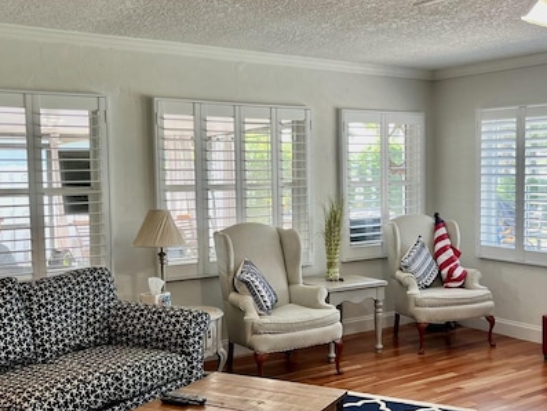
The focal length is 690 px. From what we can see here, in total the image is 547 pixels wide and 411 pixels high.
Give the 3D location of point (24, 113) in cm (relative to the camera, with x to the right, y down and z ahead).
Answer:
(-162, -60, 467)

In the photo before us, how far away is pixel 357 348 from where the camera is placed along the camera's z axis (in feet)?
18.9

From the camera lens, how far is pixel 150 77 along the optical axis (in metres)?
5.19

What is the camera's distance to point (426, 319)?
5.46 m

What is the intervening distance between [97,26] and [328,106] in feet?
7.17

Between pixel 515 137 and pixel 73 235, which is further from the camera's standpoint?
pixel 515 137

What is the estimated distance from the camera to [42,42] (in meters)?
4.78

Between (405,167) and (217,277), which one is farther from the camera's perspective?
(405,167)

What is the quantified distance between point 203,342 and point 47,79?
2108 millimetres

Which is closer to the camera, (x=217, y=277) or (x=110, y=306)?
(x=110, y=306)

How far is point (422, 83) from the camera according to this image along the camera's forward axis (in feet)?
21.8

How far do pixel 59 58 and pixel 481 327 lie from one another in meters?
4.24

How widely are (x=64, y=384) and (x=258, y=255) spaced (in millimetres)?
2216

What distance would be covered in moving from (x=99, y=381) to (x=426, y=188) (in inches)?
162

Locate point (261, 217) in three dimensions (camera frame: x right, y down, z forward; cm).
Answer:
(-10, 10, 567)

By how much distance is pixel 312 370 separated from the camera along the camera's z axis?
5128mm

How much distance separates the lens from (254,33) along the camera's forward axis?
191 inches

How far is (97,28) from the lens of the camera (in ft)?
15.4

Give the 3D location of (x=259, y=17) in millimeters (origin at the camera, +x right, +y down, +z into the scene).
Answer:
(-82, -1167, 4335)

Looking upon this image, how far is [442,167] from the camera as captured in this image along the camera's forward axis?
21.9 feet

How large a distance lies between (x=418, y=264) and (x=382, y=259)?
0.66 metres

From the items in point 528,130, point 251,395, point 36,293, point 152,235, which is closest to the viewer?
point 251,395

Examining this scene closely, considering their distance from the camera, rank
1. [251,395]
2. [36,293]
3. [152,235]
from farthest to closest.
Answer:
1. [152,235]
2. [36,293]
3. [251,395]
